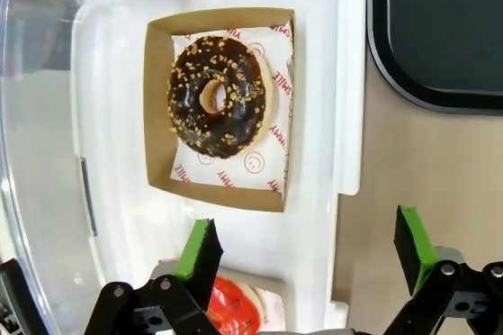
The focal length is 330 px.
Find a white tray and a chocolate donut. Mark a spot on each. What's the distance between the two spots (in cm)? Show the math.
White tray: pixel (145, 221), depth ≈ 32.2 cm
Chocolate donut: pixel (217, 60), depth ≈ 22.8 cm
Difference across the image ≈ 18.5 cm
Depth difference = 32.2 - 22.8 = 9.4 cm
Total distance = √(difference across the image² + depth difference²) = √(18.5² + 9.4²) = 20.8 cm
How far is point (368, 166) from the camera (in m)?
0.24
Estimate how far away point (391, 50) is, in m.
0.23
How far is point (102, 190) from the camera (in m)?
0.34
